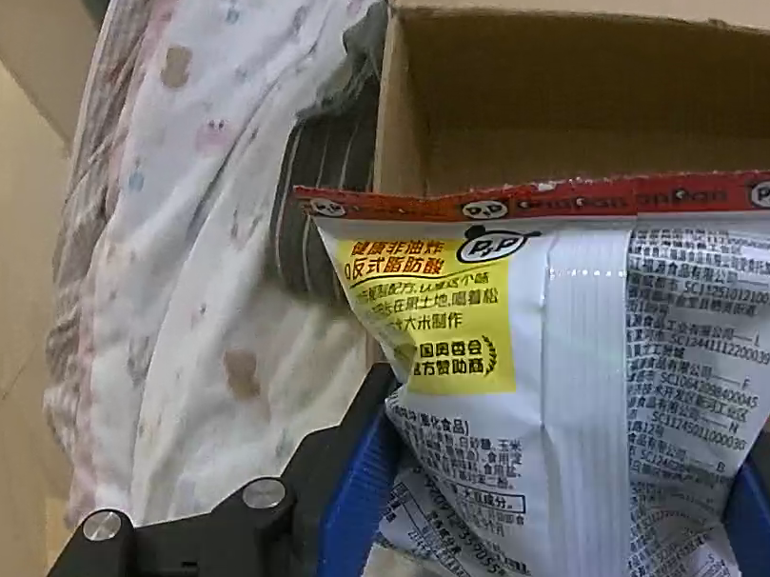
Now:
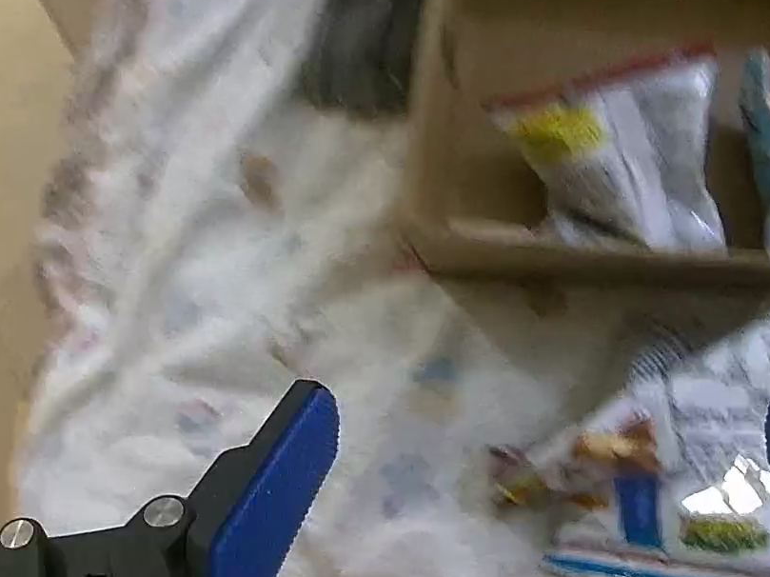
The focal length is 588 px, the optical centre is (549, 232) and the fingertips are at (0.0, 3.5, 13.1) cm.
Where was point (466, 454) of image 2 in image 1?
out of view
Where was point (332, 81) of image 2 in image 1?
[299, 264]
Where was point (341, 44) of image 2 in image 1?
[301, 226]
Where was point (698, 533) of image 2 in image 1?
out of view
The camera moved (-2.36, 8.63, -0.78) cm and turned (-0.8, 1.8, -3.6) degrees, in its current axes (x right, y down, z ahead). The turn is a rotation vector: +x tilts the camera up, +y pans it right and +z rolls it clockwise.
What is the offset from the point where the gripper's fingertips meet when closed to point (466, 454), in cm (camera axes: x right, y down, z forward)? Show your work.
In image 1: out of view, so can't triangulate
Estimated depth ≈ 21.9 cm
Right of the camera ≈ -3.3 cm
Down from the camera ≈ 8.8 cm
From the fingertips = (right, down, depth) − fingertips = (-3.3, 8.8, 21.9) − (0.0, 3.5, 13.1) = (-3.3, 5.3, 8.8) cm
Would the fingertips close on that exact spot? no
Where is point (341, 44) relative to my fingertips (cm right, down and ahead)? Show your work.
In image 1: (301, 226)
Lens distortion: too large to triangulate
Estimated depth ≈ 27.7 cm
Right of the camera ≈ -10.7 cm
Down from the camera ≈ -9.7 cm
From the fingertips = (right, down, depth) − fingertips = (-10.7, -9.7, 27.7) − (0.0, 3.5, 13.1) = (-10.7, -13.2, 14.6) cm
Would the fingertips close on that exact spot? no
